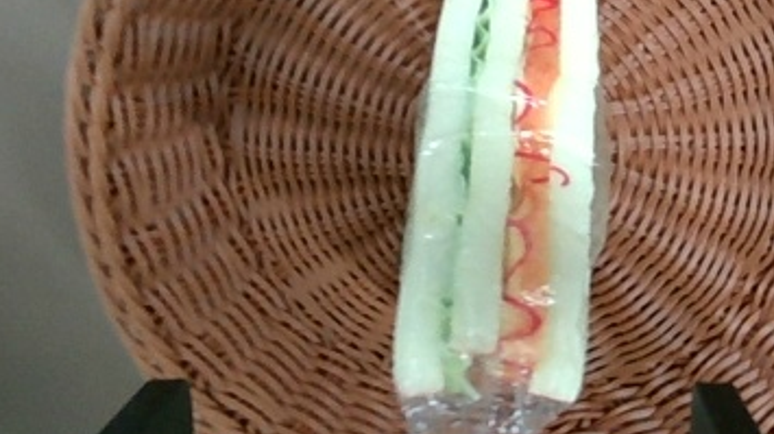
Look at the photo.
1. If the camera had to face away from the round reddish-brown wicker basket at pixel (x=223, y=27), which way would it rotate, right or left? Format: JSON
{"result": "right"}
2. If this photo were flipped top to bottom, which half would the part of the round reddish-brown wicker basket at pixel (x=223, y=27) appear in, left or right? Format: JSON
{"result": "left"}
